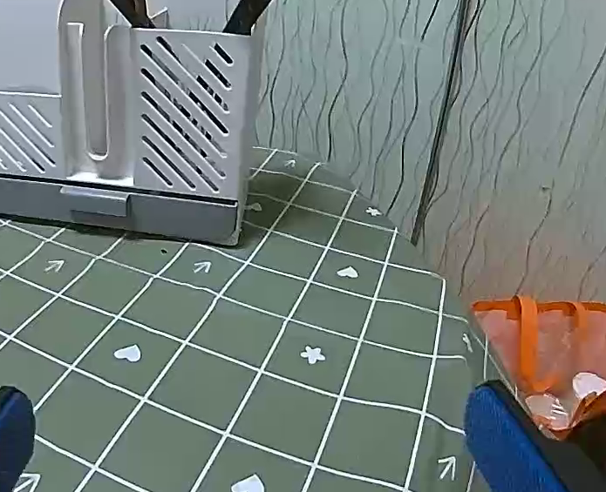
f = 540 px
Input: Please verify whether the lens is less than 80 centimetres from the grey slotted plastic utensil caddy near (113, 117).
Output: Yep
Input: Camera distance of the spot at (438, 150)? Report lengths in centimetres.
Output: I'd say 75.2 centimetres.
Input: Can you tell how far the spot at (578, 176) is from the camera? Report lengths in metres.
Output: It's about 0.700 metres away.
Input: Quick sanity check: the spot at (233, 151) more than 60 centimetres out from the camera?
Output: Nope
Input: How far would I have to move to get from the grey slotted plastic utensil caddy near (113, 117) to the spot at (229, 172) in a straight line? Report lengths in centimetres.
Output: Looks like 9.3 centimetres.
